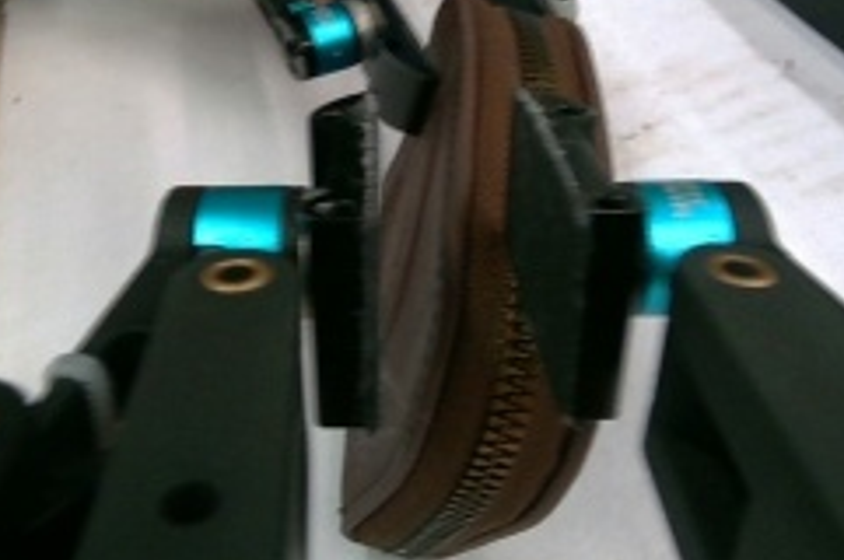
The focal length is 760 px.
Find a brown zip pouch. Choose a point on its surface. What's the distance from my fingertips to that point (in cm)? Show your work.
Where the fingertips would meet: at (443, 257), depth ≈ 11.2 cm
Brown zip pouch: at (464, 463), depth ≈ 11.3 cm
Forward = object depth - fingertip depth = 11.3 - 11.2 = 0.1 cm
Right of the fingertips ≈ 0.3 cm
Down from the fingertips ≈ 3.1 cm
Total distance = sqrt(forward^2 + right^2 + down^2) = sqrt(0.1^2 + 0.3^2 + 3.1^2) = 3.1 cm
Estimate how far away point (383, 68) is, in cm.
16.5
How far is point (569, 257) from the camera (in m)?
0.09
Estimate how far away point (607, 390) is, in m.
0.09
